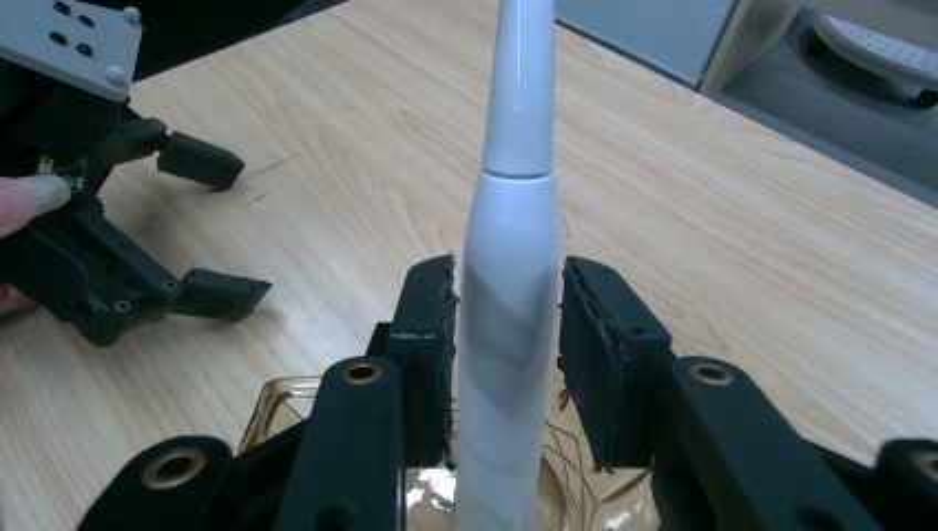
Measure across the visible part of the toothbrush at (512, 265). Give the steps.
Real span ≈ 1.8 cm
Edges: (464, 263), (559, 267)
Span in the image = sqrt((559 - 464)^2 + (267 - 263)^2) = 95 px
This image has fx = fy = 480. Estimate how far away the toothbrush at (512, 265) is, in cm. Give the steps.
Depth = focal length * real span / span in the image = 480 * 1.8 / 95 = 9.1 cm
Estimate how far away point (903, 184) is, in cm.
112.8
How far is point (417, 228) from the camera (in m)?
0.27
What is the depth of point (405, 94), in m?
0.35
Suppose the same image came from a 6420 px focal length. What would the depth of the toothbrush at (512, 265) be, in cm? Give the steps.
Depth = focal length * real span / span in the image = 6420 * 1.8 / 95 = 121.6 cm
